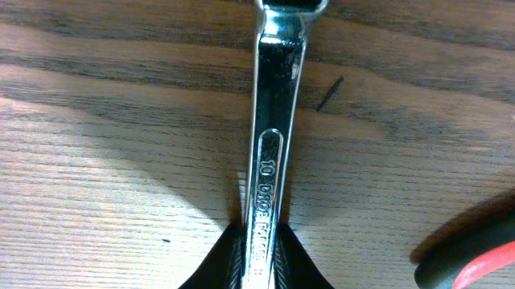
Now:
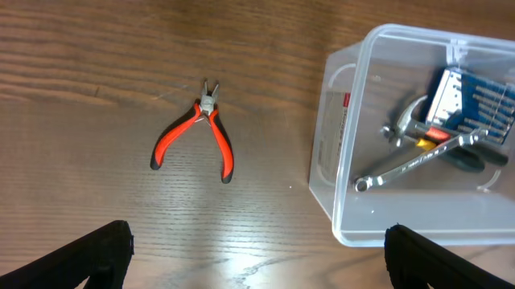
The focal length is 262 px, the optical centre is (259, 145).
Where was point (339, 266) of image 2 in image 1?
out of view
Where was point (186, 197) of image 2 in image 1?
out of view
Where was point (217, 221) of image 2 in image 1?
out of view
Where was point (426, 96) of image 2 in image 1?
out of view
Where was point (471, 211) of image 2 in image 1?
out of view
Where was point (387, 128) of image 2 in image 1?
out of view
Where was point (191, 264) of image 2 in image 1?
out of view
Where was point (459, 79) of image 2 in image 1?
out of view
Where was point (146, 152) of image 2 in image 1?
[405, 245]
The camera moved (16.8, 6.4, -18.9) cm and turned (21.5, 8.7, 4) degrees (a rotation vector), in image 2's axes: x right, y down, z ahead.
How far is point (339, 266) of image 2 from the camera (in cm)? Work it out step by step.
Match in image 1: out of view, so can't triangulate
Depth by eye ≈ 35.4 cm
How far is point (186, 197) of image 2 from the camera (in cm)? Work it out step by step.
Match in image 1: out of view, so can't triangulate
Depth by eye ≈ 29.6 cm
